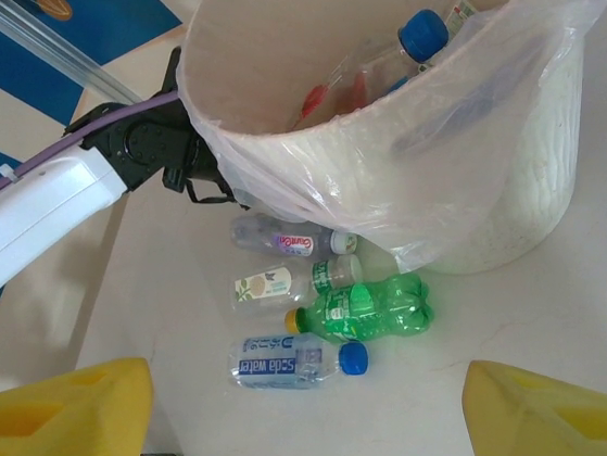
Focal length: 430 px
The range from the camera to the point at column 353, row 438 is 43 cm.
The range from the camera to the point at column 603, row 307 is 36 cm.
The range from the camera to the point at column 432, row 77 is 18 cm.
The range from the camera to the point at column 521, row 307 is 40 cm.
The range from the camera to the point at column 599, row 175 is 40 cm.
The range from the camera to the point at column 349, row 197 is 24 cm.
